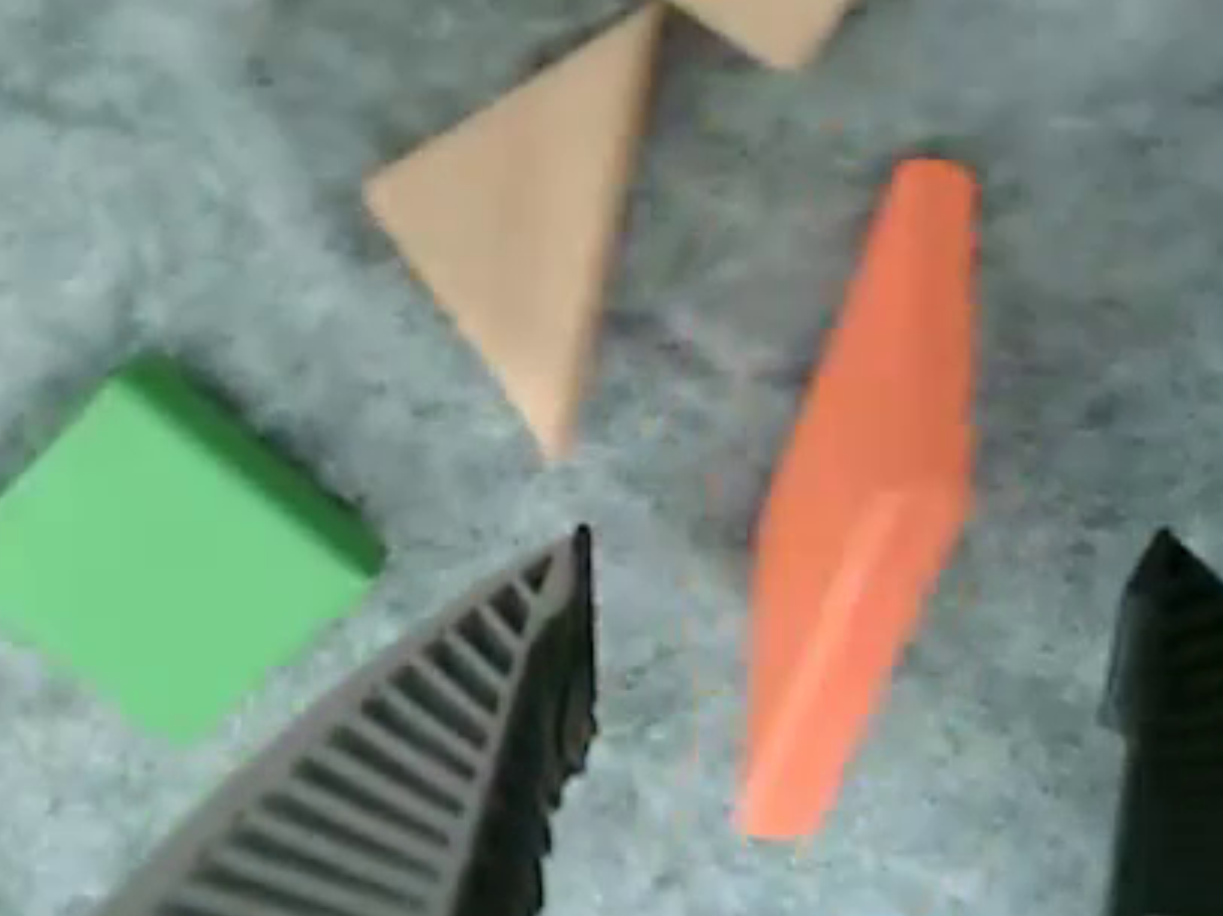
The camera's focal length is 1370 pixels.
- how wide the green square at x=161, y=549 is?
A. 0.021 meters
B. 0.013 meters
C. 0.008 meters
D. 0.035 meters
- D
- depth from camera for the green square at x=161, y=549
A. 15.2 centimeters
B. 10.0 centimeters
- A
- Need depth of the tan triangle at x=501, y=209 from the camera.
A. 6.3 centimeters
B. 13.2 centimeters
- B
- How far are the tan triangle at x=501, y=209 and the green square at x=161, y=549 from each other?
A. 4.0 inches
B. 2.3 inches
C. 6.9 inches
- B
